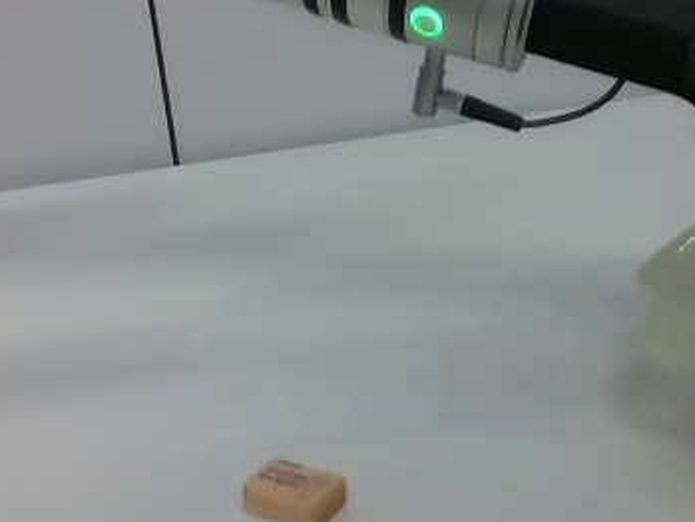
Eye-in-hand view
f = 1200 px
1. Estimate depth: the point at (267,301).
0.623 m
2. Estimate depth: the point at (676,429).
0.480 m
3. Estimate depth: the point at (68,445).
0.508 m
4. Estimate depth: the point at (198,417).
0.521 m
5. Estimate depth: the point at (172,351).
0.581 m
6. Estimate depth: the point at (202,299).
0.632 m
